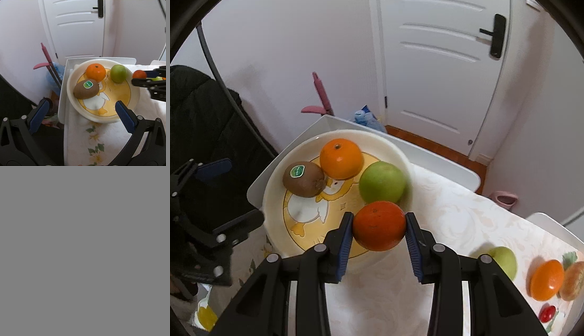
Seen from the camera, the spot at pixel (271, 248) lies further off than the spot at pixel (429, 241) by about 9 cm.
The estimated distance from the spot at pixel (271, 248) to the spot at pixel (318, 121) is 21 cm.
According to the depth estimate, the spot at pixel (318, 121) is 26 cm from the camera.
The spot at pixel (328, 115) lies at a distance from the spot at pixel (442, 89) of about 91 cm.
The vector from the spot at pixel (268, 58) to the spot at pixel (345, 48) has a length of 45 cm.
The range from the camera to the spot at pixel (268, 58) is 41 cm.
